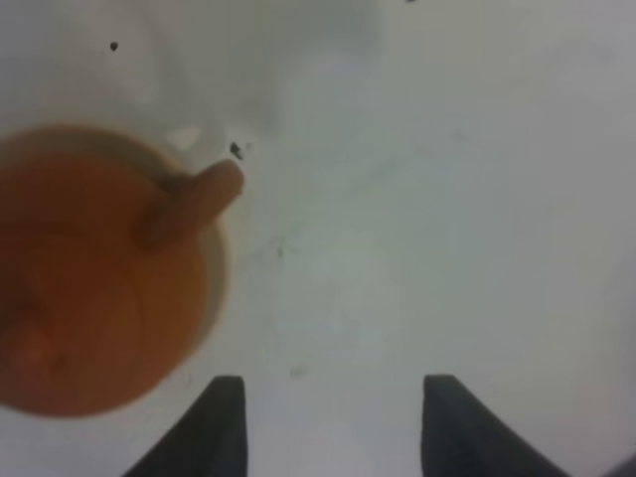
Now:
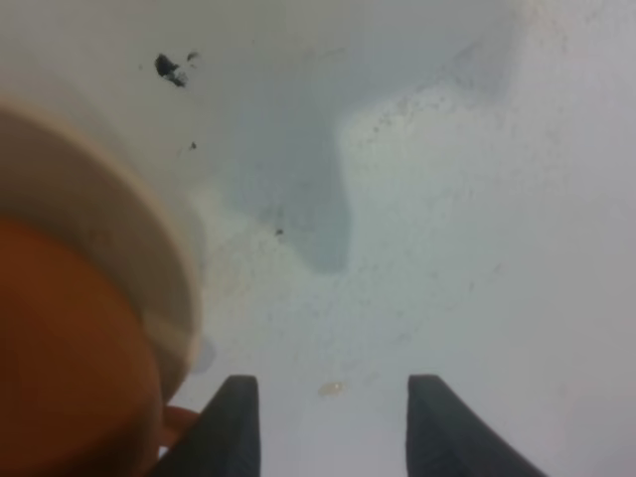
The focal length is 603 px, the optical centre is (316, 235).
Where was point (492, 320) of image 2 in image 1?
[392, 342]
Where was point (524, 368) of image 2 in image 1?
[413, 382]
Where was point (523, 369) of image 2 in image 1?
[412, 382]
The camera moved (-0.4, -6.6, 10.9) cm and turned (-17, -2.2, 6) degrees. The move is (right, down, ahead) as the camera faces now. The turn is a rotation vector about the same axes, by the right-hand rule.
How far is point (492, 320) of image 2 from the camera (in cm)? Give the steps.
Match in image 1: (392, 342)
Lens distortion: small
Corrected for the turn = (392, 342) rotated by (17, 2.2, -6) degrees = (417, 152)
Shift in y = 152 − 320 = -168 px
Pixels from centre = 152 − 235 = -83 px
Depth = (focal length × move down − pixels from centre × move ahead) ÷ shift = (603 × (-6.6) − (-83) × 10.9) ÷ (-168) = (-3979.8 − (-904.7)) ÷ (-168) = -3075.1 ÷ (-168) = 18.3 cm
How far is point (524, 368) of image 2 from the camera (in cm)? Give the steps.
Match in image 1: (413, 382)
Lens distortion: small
Corrected for the turn = (413, 382) rotated by (17, 2.2, -6) degrees = (440, 189)
Shift in y = 189 − 368 = -179 px
Pixels from centre = 189 − 235 = -46 px
Depth = (focal length × move down − pixels from centre × move ahead) ÷ shift = (603 × (-6.6) − (-46) × 10.9) ÷ (-179) = (-3979.8 − (-501.4)) ÷ (-179) = -3478.4 ÷ (-179) = 19.4 cm
